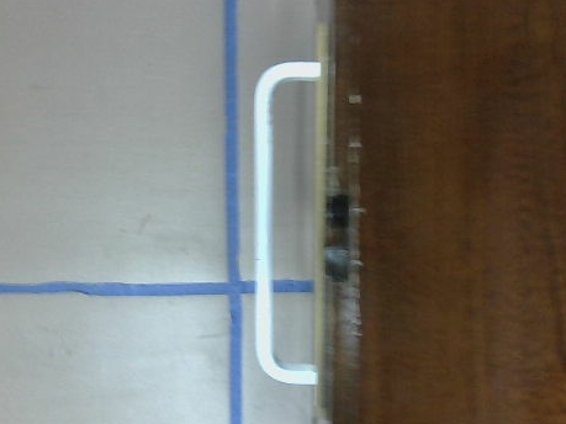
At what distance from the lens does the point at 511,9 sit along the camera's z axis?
243 millimetres

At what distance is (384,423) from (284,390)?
0.789 feet

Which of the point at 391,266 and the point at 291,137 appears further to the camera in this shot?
the point at 291,137

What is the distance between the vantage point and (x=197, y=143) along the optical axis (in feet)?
1.50

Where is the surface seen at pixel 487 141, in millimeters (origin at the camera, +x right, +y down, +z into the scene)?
(87, -30, 246)

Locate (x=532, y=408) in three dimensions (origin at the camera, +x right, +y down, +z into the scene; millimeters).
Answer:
(113, 89, 256)

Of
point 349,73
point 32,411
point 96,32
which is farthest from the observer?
point 32,411

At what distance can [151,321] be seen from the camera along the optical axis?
0.47 meters

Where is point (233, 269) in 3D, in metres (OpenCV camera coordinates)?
(-0.040, 0.047, 0.470)

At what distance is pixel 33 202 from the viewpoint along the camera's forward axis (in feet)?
1.50

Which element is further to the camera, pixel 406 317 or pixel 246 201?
pixel 246 201

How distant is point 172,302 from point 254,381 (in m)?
0.10

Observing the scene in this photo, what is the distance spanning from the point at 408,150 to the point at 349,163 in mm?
25

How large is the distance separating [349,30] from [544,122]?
0.09 meters

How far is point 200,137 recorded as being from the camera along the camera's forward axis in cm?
45.8

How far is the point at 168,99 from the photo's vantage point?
1.488 feet

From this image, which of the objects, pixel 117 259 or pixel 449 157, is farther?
pixel 117 259

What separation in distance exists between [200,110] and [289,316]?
181mm

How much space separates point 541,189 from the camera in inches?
9.76

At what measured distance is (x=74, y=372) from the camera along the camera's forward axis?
1.561ft

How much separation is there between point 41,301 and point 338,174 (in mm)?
322

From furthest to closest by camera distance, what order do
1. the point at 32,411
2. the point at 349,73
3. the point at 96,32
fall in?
the point at 32,411
the point at 96,32
the point at 349,73

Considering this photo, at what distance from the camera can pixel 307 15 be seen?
0.45 m
